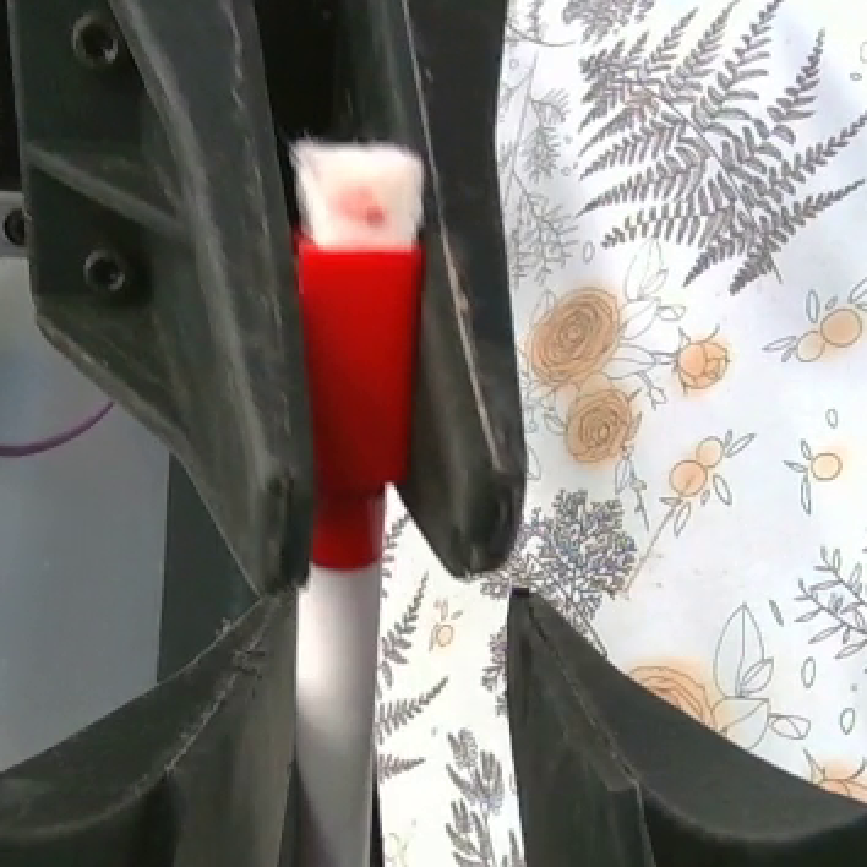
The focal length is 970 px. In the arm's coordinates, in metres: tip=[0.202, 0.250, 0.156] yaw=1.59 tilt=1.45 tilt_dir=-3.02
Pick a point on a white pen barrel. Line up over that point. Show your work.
White pen barrel: at (334, 799)
Going straight down, the gripper lands at: (788, 786)
Offset right in the image ~ 0.010 m, after correcting for the viewing angle (in raw pixels, the point is left of the landing spot)
Offset up in the image ~ -0.034 m
Image right, in the arm's axes = (cos(yaw), sin(yaw)) = (cos(1.59), sin(1.59)) = (-0.019, 1.000)
Image up, in the arm's axes = (-sin(yaw), cos(yaw)) = (-1.000, -0.019)
Move = offset right * image right + offset up * image up = 0.010 * (-0.019, 1.000) + (-0.034) * (-1.000, -0.019) = (0.034, 0.011) m
Target = tip + move = (0.202, 0.250) + (0.034, 0.011) = (0.236, 0.261) m
Length of the move = sqrt(0.034**2 + 0.011**2) = 0.036 m
Already lined up (within 0.02 m)? 0.036 >= 0.02, so no
